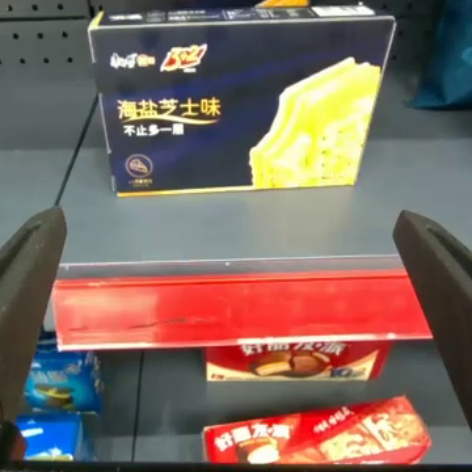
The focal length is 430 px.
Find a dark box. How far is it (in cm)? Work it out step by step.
Pixel: (231, 106)
Endpoints: (100, 104), (377, 95)
Size in the image = √((377 - 100)² + (104 - 95)²) = 277 px
Real size ≈ 17.6 cm
Depth = focal length × real size / size in the image = 430 × 17.6 / 277 = 27.3 cm
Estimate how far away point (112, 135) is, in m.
0.268
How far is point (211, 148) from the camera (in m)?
0.283
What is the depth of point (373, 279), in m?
0.244
